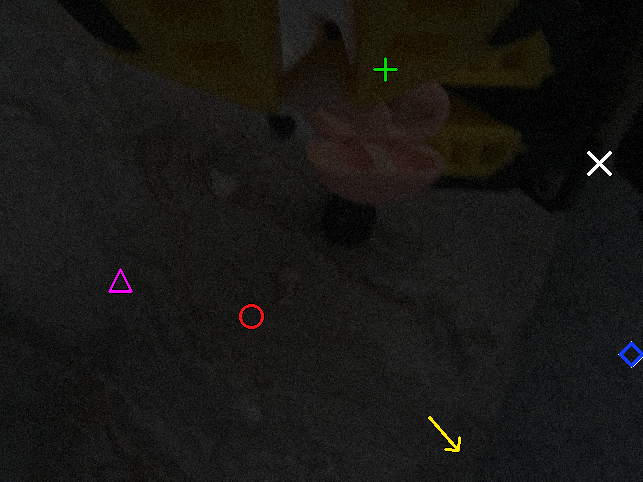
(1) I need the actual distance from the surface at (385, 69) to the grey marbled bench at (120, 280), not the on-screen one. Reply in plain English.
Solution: Roughly 9 inches.
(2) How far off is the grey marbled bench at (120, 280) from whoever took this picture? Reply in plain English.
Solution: 9 inches.
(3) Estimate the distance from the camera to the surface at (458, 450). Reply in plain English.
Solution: Roughly 21 inches from the viewpoint.
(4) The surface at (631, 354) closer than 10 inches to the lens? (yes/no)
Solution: No
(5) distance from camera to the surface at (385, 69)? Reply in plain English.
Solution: Somewhere near 3 inches.
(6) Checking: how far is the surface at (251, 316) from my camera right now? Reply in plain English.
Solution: 12 inches, roughly.
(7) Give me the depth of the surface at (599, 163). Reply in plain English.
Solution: Somewhere near 6 inches.
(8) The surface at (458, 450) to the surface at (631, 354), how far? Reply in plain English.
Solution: That's roughly 11 inches.
